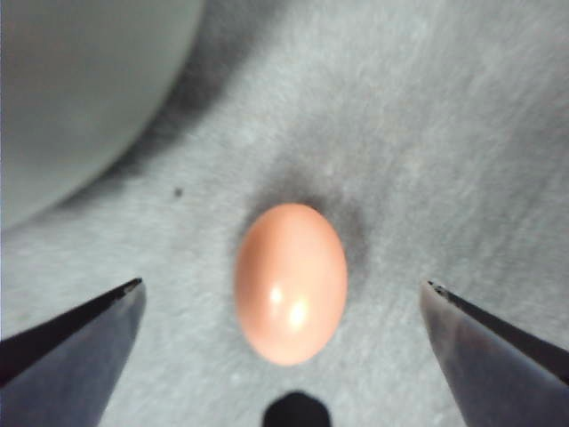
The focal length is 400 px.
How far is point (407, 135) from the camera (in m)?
0.175
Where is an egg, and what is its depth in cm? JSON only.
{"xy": [291, 269], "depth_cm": 13.9}
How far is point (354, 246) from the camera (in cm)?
17.3
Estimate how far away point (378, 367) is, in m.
0.169
